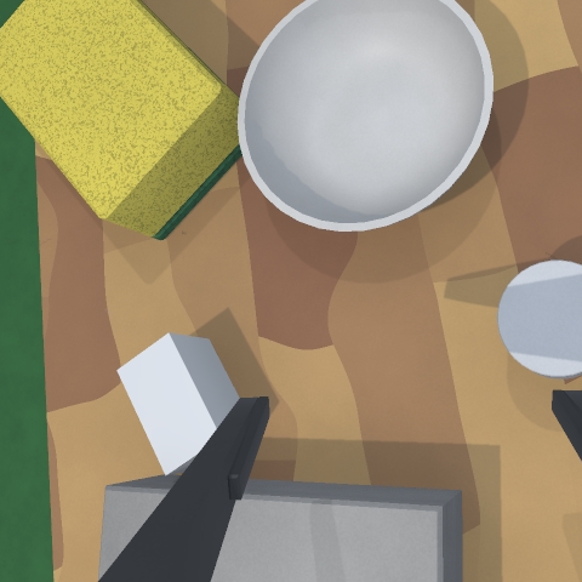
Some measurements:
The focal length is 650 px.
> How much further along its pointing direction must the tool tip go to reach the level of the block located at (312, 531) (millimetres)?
Around 30 millimetres forward.
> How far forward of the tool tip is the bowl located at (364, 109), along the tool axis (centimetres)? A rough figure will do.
Approx. 12 centimetres.
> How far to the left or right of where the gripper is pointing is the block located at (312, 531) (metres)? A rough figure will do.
From here, 0.03 metres left.
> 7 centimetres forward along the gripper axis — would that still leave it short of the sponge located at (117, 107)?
Yes.
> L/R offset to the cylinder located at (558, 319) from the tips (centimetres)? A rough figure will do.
Looks like 5 centimetres right.
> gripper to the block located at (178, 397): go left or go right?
Hmm, left.
